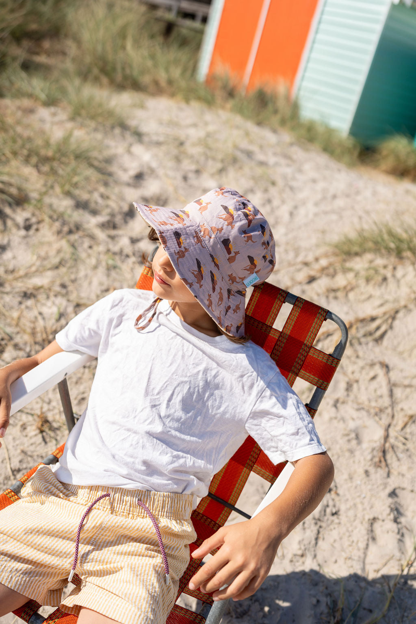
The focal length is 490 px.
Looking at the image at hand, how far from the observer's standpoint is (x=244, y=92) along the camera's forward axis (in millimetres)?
6539

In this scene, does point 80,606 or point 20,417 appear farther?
point 20,417

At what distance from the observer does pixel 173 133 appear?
15.4 feet

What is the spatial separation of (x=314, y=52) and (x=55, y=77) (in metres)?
3.55

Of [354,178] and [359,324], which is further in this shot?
[354,178]

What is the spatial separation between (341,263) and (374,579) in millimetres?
2113

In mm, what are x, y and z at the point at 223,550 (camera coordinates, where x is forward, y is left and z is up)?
(1143, -36, -559)

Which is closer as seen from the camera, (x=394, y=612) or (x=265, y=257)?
(x=265, y=257)

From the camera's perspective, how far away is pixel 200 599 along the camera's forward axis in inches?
55.7

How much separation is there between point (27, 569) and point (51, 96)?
4.32 meters

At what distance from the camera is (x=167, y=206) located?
386 cm

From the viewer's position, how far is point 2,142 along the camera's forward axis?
3664 millimetres

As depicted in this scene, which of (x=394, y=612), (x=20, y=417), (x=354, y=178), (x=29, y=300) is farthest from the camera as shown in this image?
(x=354, y=178)

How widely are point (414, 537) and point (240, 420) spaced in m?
1.24

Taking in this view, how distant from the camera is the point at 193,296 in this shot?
1356mm

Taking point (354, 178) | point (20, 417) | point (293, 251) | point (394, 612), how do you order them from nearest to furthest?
1. point (394, 612)
2. point (20, 417)
3. point (293, 251)
4. point (354, 178)

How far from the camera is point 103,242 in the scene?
11.0ft

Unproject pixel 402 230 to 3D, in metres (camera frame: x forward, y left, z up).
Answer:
(3.79, -1.51, 0.63)

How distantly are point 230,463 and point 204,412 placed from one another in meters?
0.40

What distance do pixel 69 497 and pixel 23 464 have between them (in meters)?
0.86

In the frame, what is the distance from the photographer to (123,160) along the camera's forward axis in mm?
4164

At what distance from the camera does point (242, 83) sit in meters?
6.86

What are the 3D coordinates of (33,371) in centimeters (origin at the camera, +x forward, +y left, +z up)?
(151, 54, -19)
